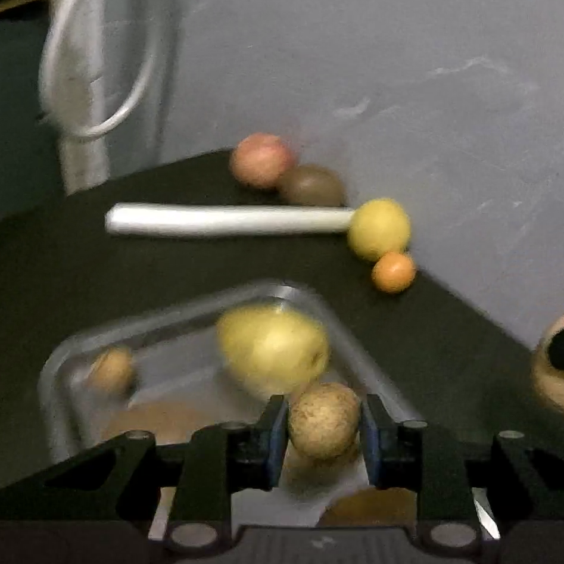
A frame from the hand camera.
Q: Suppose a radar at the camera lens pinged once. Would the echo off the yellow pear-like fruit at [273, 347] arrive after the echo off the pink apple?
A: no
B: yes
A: A: no
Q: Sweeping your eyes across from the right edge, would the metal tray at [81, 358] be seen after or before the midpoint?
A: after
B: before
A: A: after
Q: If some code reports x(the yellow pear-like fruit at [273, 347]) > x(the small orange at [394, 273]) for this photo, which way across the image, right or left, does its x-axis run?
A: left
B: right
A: A: left
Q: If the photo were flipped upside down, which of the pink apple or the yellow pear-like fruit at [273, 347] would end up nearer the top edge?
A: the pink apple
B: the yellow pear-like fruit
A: B: the yellow pear-like fruit
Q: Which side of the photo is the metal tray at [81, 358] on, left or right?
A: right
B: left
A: B: left
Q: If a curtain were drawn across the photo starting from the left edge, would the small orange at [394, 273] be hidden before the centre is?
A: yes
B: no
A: B: no
